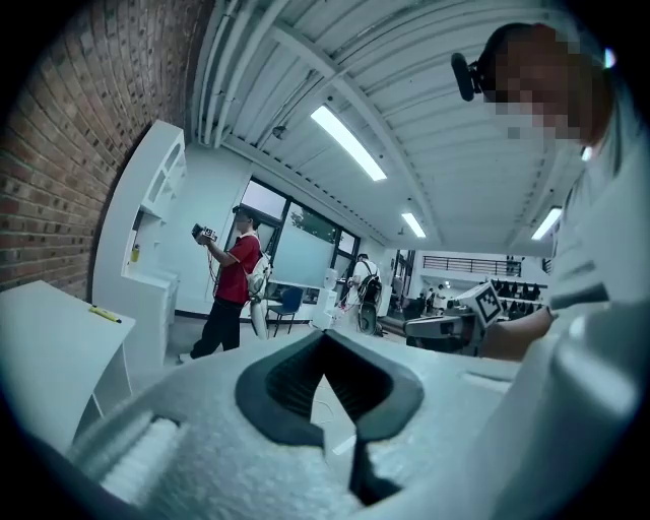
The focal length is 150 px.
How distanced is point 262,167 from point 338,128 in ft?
5.504

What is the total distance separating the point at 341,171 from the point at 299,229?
1517 mm

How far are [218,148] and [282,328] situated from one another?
126.87 inches

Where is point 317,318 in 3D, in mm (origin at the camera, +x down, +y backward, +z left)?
(1332, -3189, 165)

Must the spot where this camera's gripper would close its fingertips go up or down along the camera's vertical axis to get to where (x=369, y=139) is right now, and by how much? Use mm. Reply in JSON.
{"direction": "up", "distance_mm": 1544}

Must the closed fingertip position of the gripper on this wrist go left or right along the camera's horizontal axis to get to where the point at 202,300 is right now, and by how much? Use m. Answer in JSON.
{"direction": "left", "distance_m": 1.856}

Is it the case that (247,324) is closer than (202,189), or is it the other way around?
(202,189)

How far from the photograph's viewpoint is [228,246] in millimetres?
2321

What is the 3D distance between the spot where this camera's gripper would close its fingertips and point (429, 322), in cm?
21.1

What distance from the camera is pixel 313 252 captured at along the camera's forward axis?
11.930ft

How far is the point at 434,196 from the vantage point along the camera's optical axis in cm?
220.7

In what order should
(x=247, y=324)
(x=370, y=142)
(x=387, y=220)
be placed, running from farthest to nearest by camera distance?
(x=387, y=220) > (x=247, y=324) > (x=370, y=142)

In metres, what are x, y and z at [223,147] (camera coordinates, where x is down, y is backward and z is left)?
(-1.742, -1.867, 1.604)

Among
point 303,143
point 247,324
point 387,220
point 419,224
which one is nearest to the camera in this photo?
point 303,143

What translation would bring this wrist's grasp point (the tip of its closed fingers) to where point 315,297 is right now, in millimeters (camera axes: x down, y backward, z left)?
(942, -3628, 248)

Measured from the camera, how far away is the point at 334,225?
13.271 feet

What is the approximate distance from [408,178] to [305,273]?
2765 mm

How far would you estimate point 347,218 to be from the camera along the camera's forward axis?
12.280 ft

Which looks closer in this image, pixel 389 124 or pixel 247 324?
pixel 389 124

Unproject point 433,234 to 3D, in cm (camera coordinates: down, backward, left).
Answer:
(-56.1, -325.3, -262.2)

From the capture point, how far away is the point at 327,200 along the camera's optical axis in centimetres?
328.0

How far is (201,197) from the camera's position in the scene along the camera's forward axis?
5.845ft

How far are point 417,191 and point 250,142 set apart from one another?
2.797m

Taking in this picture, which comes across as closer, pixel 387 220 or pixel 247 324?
pixel 247 324

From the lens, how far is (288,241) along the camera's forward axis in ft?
10.419

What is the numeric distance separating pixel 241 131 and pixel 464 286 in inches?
250.27

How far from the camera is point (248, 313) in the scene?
243.8 centimetres
